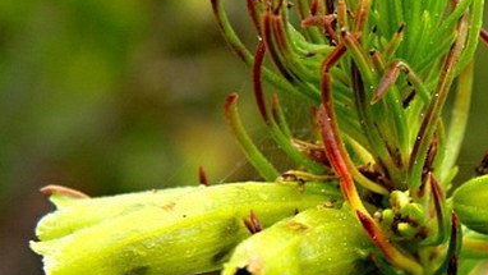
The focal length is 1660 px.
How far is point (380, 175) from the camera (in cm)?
11.3
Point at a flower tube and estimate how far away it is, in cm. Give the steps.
Pixel: (155, 233)
Endpoints: (45, 261), (331, 192)
Size in the image = sqrt((331 - 45)**2 + (261 - 192)**2) = 294 px
Actual size ~ 1.9 cm
Depth = focal length * actual size / size in the image = 1660 * 1.9 / 294 = 10.7 cm
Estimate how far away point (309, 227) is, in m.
0.106
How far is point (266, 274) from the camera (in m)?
0.102
